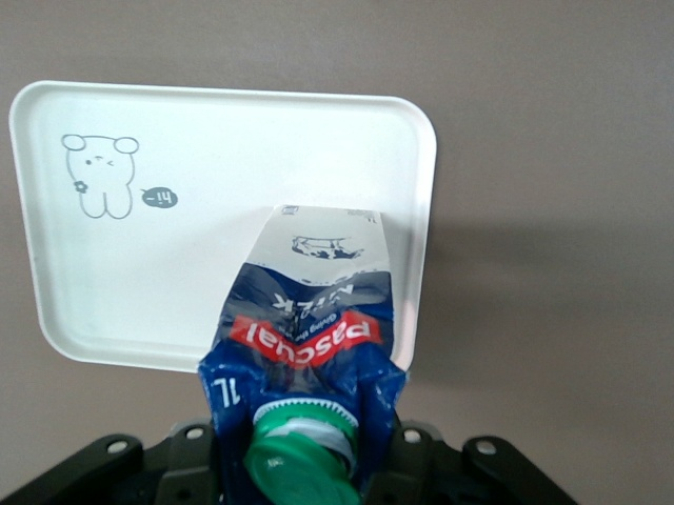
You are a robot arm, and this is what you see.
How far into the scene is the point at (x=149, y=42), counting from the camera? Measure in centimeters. ~28.4 centimeters.
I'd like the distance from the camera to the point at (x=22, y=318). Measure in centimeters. ~34.8 centimeters.
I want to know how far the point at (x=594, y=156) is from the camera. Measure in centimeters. ~27.9 centimeters.
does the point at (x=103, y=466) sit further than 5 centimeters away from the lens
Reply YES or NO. YES.
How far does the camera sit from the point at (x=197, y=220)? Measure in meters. ~0.312 meters.
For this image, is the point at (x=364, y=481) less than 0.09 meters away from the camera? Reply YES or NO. NO.
